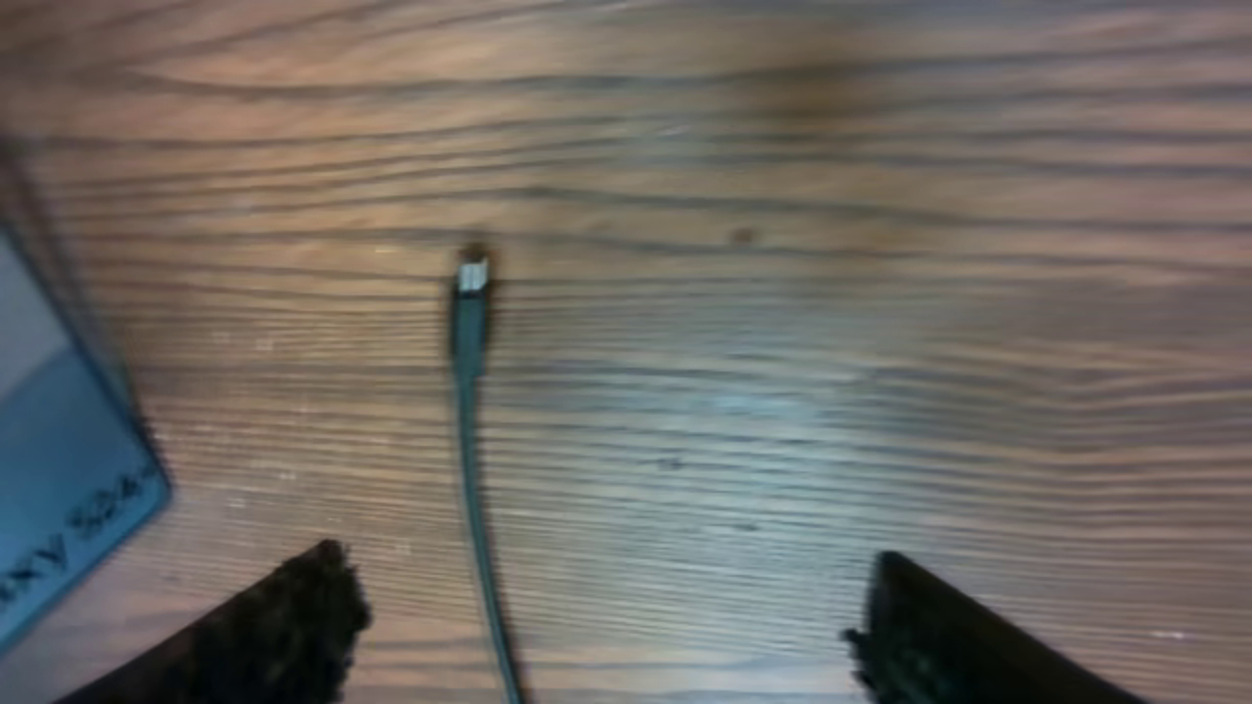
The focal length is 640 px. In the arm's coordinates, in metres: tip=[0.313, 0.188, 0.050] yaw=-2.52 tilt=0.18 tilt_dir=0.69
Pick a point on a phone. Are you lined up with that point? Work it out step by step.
Phone: pixel (85, 482)
Where the gripper would land: (665, 395)
Offset right in the image ≈ -0.162 m
Offset up in the image ≈ -0.039 m
Image right, in the arm's axes = (cos(yaw), sin(yaw)) = (cos(-2.52), sin(-2.52)) = (-0.813, -0.582)
Image up, in the arm's axes = (-sin(yaw), cos(yaw)) = (0.582, -0.813)
Move = offset right × image right + offset up × image up = -0.162 × (-0.813, -0.582) + (-0.039) × (0.582, -0.813) = (0.109, 0.126) m
Target = tip + move = (0.313, 0.188) + (0.109, 0.126) = (0.422, 0.314) m
Distance to move = √(0.109² + 0.126²) = 0.167 m
Lined up (within 0.02 m)? 0.167 ≥ 0.02, so no
